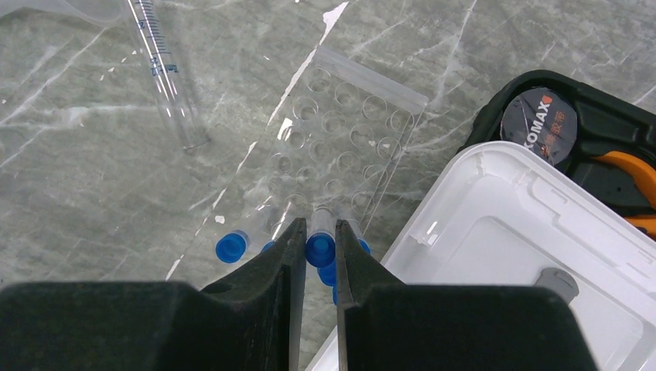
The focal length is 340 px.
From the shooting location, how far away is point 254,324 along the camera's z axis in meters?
0.051

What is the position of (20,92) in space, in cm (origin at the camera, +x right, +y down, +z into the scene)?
(-21.3, -6.2, 22.6)

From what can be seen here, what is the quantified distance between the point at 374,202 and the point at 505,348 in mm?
215

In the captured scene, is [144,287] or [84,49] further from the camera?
[84,49]

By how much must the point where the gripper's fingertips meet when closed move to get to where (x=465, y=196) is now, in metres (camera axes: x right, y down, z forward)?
(0.085, -0.011, 0.053)

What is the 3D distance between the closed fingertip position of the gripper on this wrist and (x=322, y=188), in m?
0.093

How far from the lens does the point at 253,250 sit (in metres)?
0.243

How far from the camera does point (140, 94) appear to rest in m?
0.230

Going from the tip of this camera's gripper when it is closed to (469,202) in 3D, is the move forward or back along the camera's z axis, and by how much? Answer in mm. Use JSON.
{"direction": "forward", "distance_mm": 53}

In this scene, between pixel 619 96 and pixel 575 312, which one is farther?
pixel 619 96

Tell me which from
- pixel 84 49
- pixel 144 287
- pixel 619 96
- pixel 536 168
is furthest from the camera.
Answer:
pixel 619 96

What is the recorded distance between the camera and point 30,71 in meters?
0.225

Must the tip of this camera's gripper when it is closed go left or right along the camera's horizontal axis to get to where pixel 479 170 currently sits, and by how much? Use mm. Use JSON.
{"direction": "right", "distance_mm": 94}

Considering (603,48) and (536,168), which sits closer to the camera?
(536,168)

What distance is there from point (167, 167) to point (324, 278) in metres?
0.148

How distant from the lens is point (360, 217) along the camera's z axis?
0.803ft

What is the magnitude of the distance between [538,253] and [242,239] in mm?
184

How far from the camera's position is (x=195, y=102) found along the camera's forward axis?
23.2cm

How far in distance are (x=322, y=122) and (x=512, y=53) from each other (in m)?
0.145

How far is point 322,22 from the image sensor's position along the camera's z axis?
0.231 m

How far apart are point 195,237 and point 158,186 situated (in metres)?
0.044

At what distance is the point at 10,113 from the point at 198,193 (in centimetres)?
13.6

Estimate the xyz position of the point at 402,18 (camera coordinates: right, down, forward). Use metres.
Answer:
(0.048, -0.116, 0.234)

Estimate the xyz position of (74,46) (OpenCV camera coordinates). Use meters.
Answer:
(-0.176, -0.093, 0.225)

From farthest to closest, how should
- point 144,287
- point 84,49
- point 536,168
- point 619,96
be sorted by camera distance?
point 619,96 > point 84,49 > point 536,168 > point 144,287

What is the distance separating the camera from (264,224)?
242mm

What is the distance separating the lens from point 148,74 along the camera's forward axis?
23.0 cm
